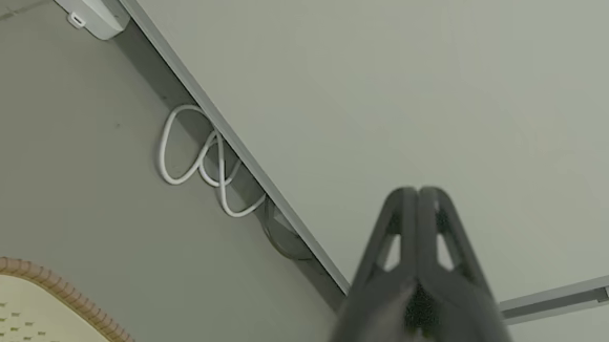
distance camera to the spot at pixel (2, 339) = 46.1 cm
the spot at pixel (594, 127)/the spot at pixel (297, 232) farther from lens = the spot at pixel (297, 232)
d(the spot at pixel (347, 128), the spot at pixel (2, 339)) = 44.6 cm
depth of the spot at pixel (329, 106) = 72.2 cm
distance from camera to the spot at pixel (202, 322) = 73.7 cm
